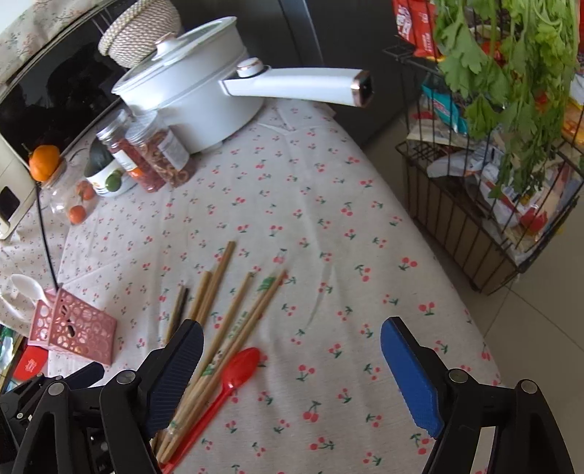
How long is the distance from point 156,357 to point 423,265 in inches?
8.60

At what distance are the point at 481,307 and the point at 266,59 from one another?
74.2 cm

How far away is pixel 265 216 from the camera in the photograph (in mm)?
312

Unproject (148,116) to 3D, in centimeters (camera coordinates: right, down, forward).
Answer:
(-21.0, -18.6, 31.7)

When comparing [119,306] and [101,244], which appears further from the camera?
[101,244]

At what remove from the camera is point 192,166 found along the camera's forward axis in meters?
0.399

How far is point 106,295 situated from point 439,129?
0.548 metres

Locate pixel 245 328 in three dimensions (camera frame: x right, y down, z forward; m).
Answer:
(-0.045, 0.078, 0.241)

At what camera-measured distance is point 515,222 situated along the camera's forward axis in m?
0.266

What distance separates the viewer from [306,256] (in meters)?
0.267

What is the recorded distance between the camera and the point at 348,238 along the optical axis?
26.3cm

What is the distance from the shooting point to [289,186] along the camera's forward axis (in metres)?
0.326

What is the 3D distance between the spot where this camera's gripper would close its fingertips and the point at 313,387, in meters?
0.105

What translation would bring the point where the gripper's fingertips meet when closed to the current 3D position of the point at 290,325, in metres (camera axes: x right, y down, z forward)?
(-0.004, 0.035, 0.105)

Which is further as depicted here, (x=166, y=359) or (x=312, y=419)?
(x=312, y=419)

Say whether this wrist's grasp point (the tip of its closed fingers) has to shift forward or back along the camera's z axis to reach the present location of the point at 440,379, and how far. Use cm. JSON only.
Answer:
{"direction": "back", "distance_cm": 6.0}

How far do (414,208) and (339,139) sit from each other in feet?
0.886

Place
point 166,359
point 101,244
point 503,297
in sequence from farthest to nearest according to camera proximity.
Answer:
1. point 503,297
2. point 101,244
3. point 166,359

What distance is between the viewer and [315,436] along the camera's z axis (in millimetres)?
172

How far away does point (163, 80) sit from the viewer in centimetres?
28.9

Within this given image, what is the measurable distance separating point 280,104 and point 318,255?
31.6 cm

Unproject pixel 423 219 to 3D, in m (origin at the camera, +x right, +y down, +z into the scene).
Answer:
(0.269, -0.054, 0.514)

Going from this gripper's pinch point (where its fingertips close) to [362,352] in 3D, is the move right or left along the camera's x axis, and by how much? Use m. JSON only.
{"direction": "right", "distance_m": 0.055}

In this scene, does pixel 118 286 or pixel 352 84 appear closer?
pixel 352 84

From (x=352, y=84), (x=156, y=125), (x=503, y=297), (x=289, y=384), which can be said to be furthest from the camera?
(x=503, y=297)

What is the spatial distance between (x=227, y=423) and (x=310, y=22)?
635 mm

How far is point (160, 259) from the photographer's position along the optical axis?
1.082 ft
